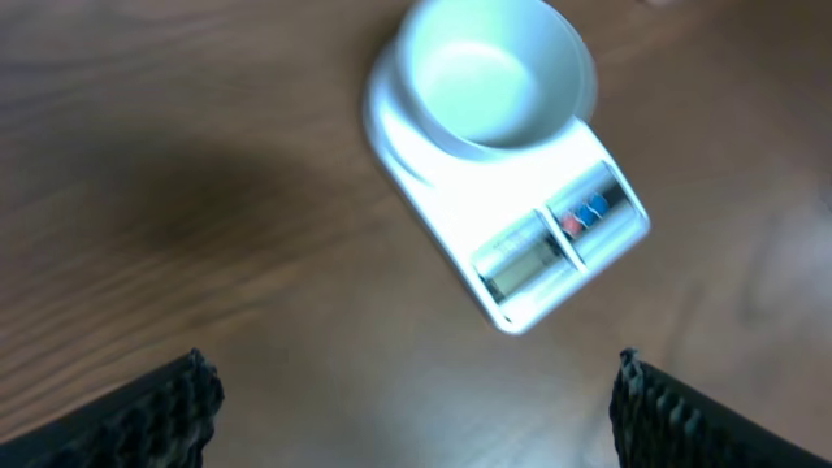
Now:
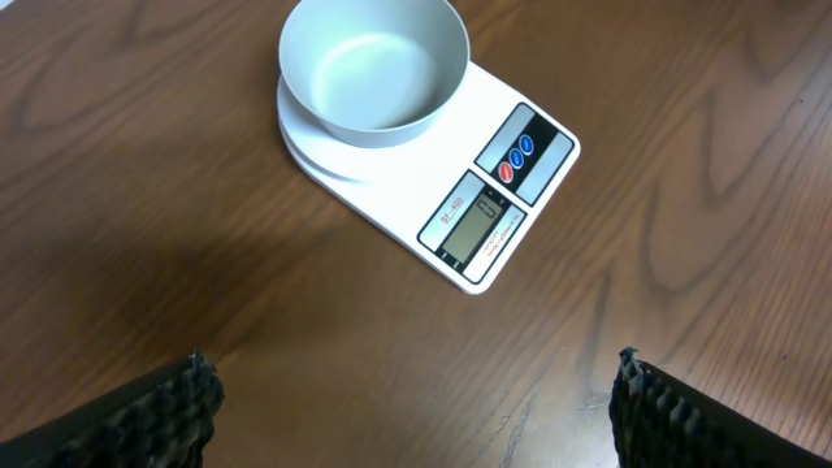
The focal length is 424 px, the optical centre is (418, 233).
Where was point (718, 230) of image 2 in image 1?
[746, 347]
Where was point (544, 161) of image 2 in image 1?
[608, 226]
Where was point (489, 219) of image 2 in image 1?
[540, 262]
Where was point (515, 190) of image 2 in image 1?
[573, 243]
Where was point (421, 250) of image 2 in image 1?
[469, 271]
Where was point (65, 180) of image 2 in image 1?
[139, 79]
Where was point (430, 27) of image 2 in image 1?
[552, 61]
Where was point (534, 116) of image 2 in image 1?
[612, 179]
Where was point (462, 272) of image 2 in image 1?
[500, 305]
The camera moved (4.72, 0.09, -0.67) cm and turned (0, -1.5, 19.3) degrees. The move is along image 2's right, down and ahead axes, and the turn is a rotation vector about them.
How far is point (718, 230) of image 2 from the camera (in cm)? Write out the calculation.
In image 1: (746, 347)
Lens distortion: small
With the camera's turn undone = (746, 347) rotated by (0, 1.5, -19.3) degrees = (784, 230)
Shift in x = 784 - 718 = 66 px
Pixels from centre = 784 - 418 = 366 px
Depth = (focal length · move right - pixels from centre · move ahead) / shift = (424 · 4.72 - 366 · (-0.67)) / 66 = (2001.28 - (-245.22)) / 66 = 2246.5 / 66 = 34.0 cm
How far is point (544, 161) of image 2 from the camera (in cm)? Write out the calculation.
In image 1: (608, 226)
Lens distortion: small
With the camera's turn undone = (608, 226) rotated by (0, 1.5, -19.3) degrees = (608, 161)
Shift in x = 608 - 544 = 64 px
Pixels from centre = 608 - 418 = 190 px
Depth = (focal length · move right - pixels from centre · move ahead) / shift = (424 · 4.72 - 190 · (-0.67)) / 64 = (2001.28 - (-127.3)) / 64 = 2128.58 / 64 = 33.3 cm
